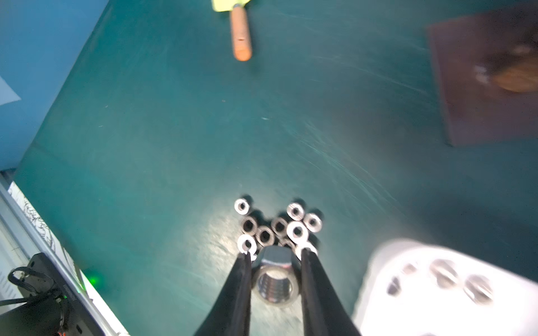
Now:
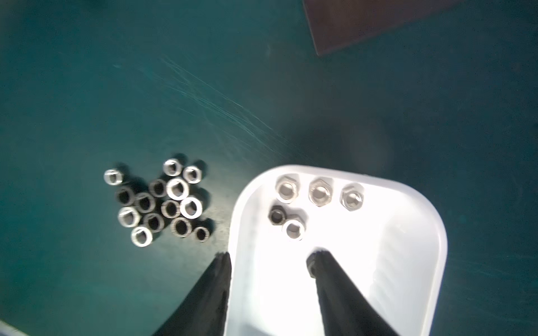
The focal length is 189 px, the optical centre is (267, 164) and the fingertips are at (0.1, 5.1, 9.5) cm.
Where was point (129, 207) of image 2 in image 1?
[249, 236]
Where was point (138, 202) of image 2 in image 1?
[259, 233]
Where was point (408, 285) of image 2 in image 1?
out of view
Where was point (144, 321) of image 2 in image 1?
out of view
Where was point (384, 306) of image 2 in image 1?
out of view
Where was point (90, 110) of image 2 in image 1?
[233, 148]
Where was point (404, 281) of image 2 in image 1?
out of view
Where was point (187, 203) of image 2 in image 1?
[303, 248]
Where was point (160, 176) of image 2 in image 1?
[280, 215]
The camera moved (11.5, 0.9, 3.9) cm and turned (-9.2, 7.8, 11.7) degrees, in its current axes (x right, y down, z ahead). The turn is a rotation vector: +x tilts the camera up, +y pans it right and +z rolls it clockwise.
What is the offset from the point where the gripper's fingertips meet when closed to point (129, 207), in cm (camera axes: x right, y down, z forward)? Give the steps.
Match in image 1: (249, 236)
Lens distortion: small
Without the rotation = (249, 236) rotated by (9.2, -7.8, -11.7) degrees = (236, 209)
Disparity in x = 236 - 129 = 107 px
Pixels from centre = 236 - 267 = -31 px
Depth = (focal length * move right - pixels from centre * move ahead) / disparity = (189 * 11.5 - (-31) * 3.9) / 107 = (2173.5 - (-120.9)) / 107 = 2294.4 / 107 = 21.4 cm
Right of the camera ~ -15.7 cm
Down from the camera ~ 4.6 cm
Offset = (right, down, depth) - fingertips = (-15.7, 4.6, 21.4) - (0.1, 5.1, 9.5) = (-15.8, -0.5, 11.9) cm
Is that point where the fingertips would close? no
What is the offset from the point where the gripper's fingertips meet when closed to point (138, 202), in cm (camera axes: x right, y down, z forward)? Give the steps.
Match in image 1: (259, 233)
Lens distortion: small
Without the rotation = (259, 233) rotated by (9.2, -7.8, -11.7) degrees = (245, 204)
Disparity in x = 245 - 138 = 107 px
Pixels from centre = 245 - 267 = -22 px
Depth = (focal length * move right - pixels from centre * move ahead) / disparity = (189 * 11.5 - (-22) * 3.9) / 107 = (2173.5 - (-85.8)) / 107 = 2259.3 / 107 = 21.1 cm
Right of the camera ~ -14.4 cm
Down from the camera ~ 4.0 cm
Offset = (right, down, depth) - fingertips = (-14.4, 4.0, 21.1) - (0.1, 5.1, 9.5) = (-14.5, -1.1, 11.6) cm
Is that point where the fingertips would close? no
